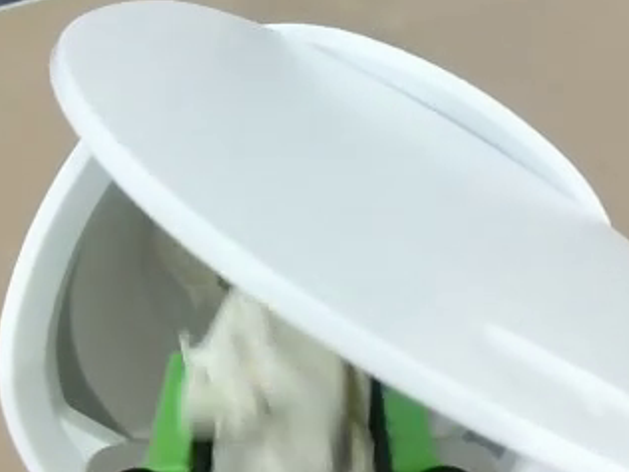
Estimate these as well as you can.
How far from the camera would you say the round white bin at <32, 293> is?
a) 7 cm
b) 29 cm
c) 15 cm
c)
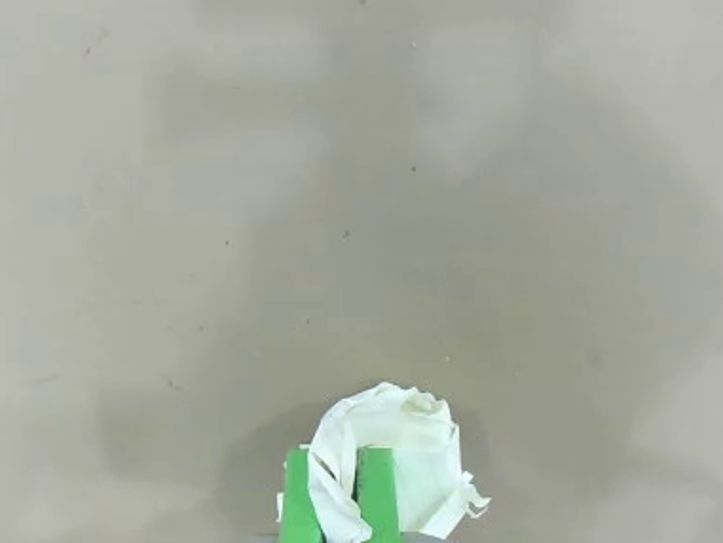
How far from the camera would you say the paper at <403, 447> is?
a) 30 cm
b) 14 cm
b)
